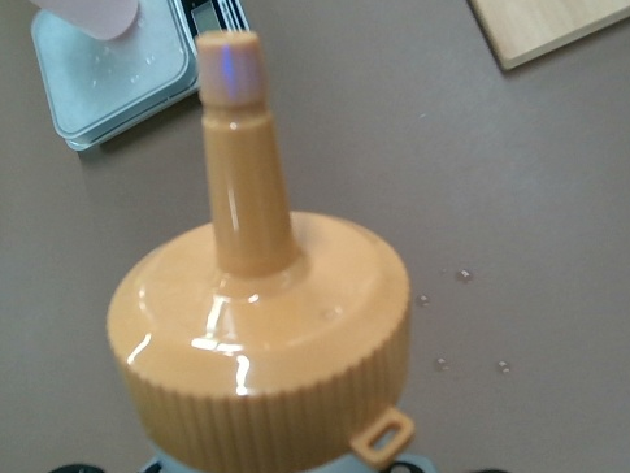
Please tell me the depth of the cap at <261, 351> as seen from the camera. Reply in plain English. Answer: Estimated at 0.069 m.
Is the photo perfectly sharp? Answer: No, it looks somewhat soft and blurry.
Of the spot at <152, 257> and the spot at <29, 359>, which lies nearer to the camera? Reply in plain English. Answer: The closer one is the spot at <152, 257>.
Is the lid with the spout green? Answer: No, the lid with the spout is orange.
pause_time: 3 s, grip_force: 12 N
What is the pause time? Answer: 3 s
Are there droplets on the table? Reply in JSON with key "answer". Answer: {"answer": "yes"}
Along the optical axis, what's the offset from the spot at <324, 399> to the spot at <412, 33>? Reply in plain English. Answer: The spot at <412, 33> is 0.345 m farther back.
